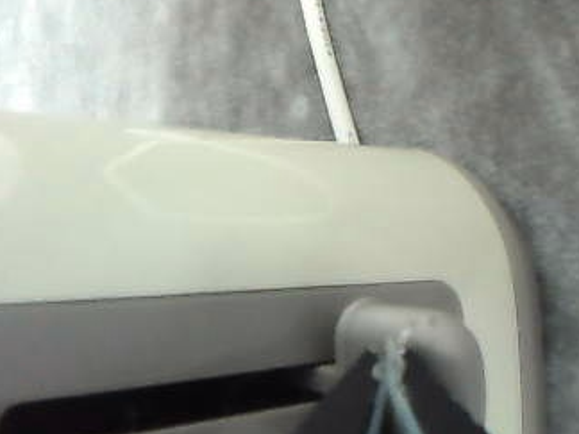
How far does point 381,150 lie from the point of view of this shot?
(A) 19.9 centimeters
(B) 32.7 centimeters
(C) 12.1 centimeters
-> (A)
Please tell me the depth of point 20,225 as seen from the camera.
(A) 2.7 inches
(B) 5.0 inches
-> (B)
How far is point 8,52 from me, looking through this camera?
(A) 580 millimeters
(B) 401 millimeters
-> (A)
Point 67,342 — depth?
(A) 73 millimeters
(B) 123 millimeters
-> (B)
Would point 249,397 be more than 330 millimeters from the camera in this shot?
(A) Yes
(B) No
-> (B)
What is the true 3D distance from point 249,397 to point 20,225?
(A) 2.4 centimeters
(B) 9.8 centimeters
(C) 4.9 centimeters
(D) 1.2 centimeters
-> (C)
